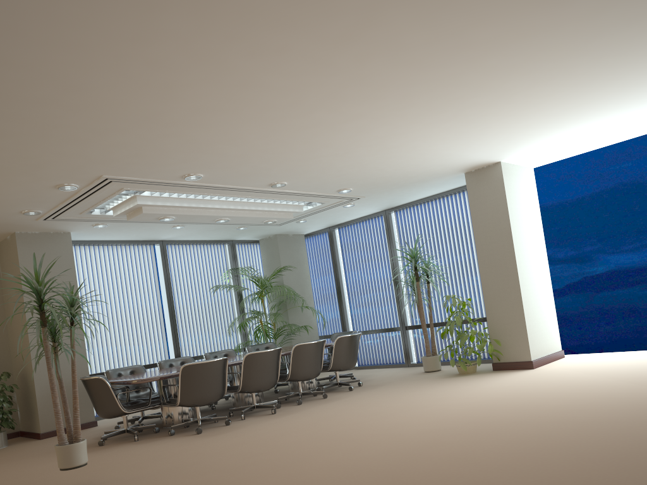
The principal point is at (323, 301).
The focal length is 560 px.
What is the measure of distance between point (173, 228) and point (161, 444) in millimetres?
4259

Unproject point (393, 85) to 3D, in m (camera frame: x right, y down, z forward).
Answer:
(0.60, -1.85, 4.78)

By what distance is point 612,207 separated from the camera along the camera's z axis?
3091 cm

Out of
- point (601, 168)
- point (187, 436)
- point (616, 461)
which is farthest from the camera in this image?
point (601, 168)

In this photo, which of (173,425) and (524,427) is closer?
(524,427)

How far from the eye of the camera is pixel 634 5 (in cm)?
396

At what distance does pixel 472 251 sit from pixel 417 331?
190 cm

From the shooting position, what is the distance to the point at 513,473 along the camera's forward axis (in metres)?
3.55

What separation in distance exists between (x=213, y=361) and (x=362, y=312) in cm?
528

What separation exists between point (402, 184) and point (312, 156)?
252 centimetres

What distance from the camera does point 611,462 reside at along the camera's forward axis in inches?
137

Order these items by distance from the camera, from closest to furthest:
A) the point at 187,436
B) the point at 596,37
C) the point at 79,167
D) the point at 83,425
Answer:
the point at 596,37, the point at 79,167, the point at 187,436, the point at 83,425

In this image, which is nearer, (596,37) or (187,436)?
(596,37)

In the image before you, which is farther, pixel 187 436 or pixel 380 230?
pixel 380 230

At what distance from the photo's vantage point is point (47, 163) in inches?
215

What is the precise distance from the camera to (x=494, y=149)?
7.40 m

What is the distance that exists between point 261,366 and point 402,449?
308 centimetres

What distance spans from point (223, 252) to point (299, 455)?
293 inches

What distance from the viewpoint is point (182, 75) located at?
4041mm

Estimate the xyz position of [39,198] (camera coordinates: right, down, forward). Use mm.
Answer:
(-3374, -1226, 6620)

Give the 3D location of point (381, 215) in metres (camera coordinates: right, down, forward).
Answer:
(1.13, -1.68, 10.89)

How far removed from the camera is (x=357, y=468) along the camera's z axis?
13.7ft

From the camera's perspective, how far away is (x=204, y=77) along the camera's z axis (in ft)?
13.6
